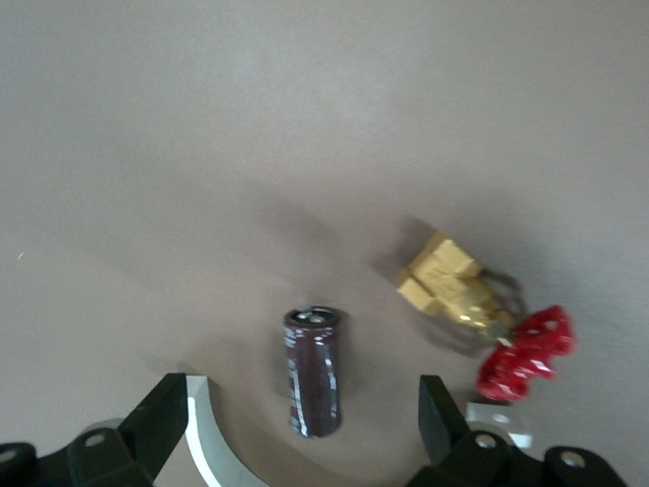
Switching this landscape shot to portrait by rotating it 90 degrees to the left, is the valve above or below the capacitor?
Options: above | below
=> above
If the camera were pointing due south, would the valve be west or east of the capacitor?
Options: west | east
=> west
